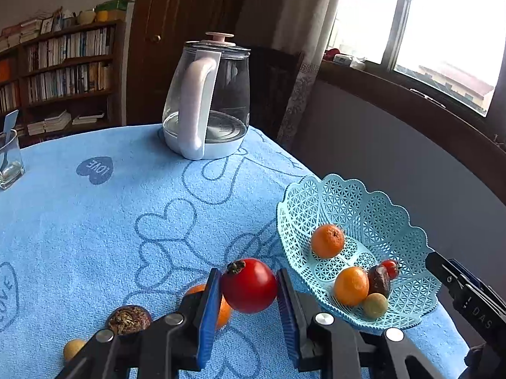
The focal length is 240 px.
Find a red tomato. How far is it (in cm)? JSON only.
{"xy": [248, 283], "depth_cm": 11.1}
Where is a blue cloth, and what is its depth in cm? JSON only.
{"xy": [110, 220], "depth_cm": 23.3}
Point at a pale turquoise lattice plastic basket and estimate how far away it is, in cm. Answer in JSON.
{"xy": [379, 232], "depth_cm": 29.1}
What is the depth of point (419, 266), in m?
0.230
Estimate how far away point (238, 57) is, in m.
0.294
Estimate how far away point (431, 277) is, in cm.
20.4
